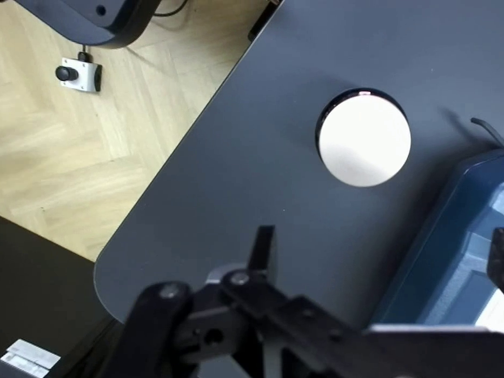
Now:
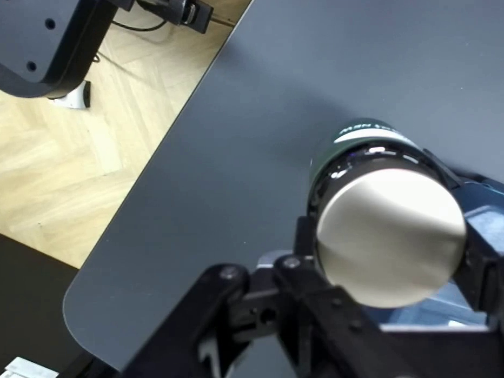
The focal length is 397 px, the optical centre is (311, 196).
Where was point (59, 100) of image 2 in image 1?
[69, 83]
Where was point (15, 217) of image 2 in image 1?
[18, 200]
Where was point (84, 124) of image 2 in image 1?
[93, 108]
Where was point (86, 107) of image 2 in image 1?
[96, 91]
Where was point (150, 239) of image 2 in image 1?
[188, 205]
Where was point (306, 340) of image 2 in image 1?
on the gripper
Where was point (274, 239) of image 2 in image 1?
[314, 208]
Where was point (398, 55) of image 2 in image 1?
[449, 26]
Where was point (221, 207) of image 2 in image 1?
[263, 174]
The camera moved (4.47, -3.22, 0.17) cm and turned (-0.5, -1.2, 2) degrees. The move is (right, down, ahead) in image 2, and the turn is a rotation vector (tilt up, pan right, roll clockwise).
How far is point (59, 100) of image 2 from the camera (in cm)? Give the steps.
Same point in image 1: (69, 83)
Lens distortion: small
Without the rotation = (69, 83) rotated by (0.5, 1.2, -2) degrees = (76, 89)
Disparity in x = 76 - 59 = 17 px
Pixels from centre = 76 - 311 = -235 px
Depth = (focal length × move right - pixels from centre × move ahead) / disparity = (397 × 4.47 - (-235) × 0.17) / 17 = (1774.59 - (-39.95)) / 17 = 1814.54 / 17 = 106.7 cm
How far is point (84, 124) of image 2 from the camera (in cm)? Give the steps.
Same point in image 1: (93, 108)
Lens distortion: small
Without the rotation = (93, 108) rotated by (0.5, 1.2, -2) degrees = (100, 113)
Disparity in x = 100 - 84 = 16 px
Pixels from centre = 100 - 311 = -211 px
Depth = (focal length × move right - pixels from centre × move ahead) / disparity = (397 × 4.47 - (-211) × 0.17) / 16 = (1774.59 - (-35.87)) / 16 = 1810.46 / 16 = 113.2 cm
